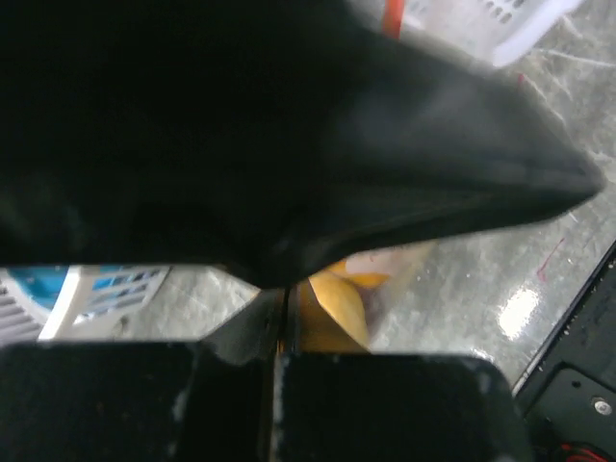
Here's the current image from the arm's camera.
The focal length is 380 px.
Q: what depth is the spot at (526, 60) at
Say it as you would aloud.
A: thirty-three centimetres
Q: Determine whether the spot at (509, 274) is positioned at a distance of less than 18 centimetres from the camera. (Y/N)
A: N
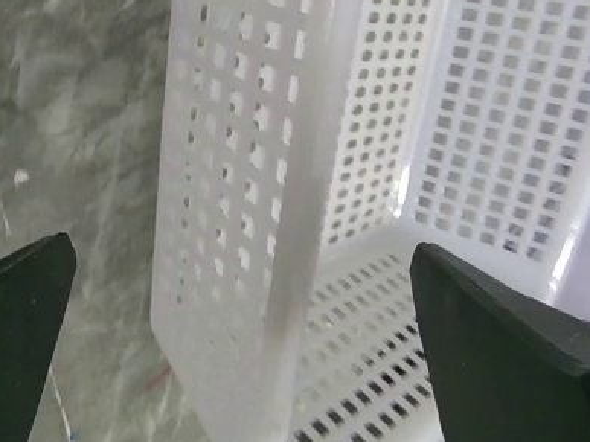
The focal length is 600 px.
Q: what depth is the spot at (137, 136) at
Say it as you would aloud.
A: twenty-two centimetres
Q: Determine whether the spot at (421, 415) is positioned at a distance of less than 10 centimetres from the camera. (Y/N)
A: N
